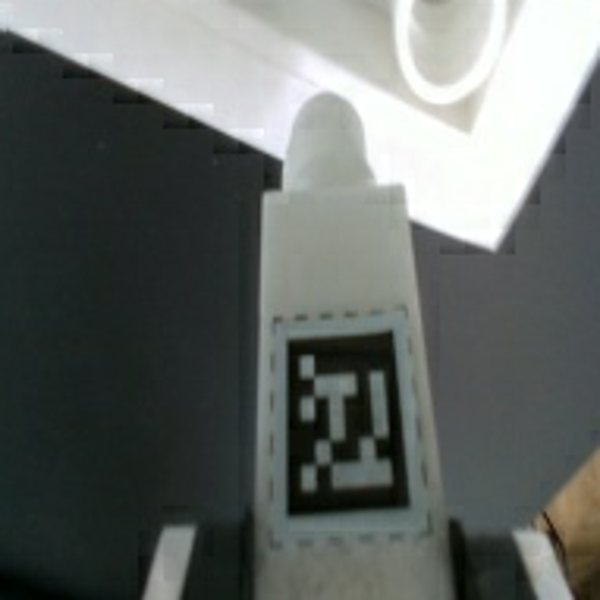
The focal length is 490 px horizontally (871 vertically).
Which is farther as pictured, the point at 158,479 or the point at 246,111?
the point at 158,479

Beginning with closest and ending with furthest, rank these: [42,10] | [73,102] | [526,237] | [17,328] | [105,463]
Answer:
[42,10] → [73,102] → [526,237] → [17,328] → [105,463]

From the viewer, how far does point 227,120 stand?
0.536 feet

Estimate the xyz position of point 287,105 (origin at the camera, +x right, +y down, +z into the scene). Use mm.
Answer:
(-4, -35, 160)

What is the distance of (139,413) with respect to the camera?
29.0 centimetres

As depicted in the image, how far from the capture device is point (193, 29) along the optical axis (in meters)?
0.151

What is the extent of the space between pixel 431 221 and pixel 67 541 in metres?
0.304

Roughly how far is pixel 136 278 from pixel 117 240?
15 mm

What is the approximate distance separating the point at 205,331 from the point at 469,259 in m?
0.132

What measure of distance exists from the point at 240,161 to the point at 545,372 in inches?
6.97

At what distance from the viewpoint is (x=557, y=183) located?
8.23 inches

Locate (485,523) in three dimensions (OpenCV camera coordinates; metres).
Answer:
(0.129, 0.087, 0.342)

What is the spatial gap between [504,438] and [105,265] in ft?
0.749

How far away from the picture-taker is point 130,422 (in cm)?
29.4

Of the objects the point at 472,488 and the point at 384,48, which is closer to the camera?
the point at 384,48

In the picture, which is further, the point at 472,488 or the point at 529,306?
the point at 472,488

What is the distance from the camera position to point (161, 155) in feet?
0.682

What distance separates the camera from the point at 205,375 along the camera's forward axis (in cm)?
27.3

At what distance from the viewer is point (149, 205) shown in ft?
0.722

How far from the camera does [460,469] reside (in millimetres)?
310

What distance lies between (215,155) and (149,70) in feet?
0.173

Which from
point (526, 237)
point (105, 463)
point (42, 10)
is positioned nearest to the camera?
point (42, 10)

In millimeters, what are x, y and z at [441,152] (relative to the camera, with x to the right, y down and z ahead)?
(48, -28, 165)
